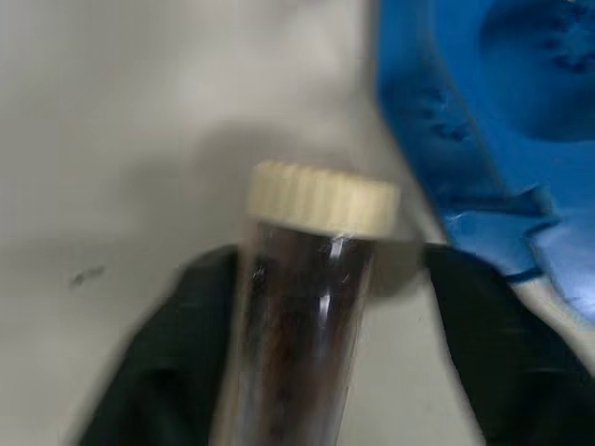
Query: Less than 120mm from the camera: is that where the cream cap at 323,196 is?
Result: Yes
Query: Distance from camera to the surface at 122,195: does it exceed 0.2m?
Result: No
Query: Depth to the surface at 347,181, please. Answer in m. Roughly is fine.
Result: 0.08m
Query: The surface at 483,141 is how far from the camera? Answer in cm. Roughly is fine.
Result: 8cm
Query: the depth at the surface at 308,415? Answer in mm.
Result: 89mm
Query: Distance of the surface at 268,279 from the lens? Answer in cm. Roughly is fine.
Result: 9cm
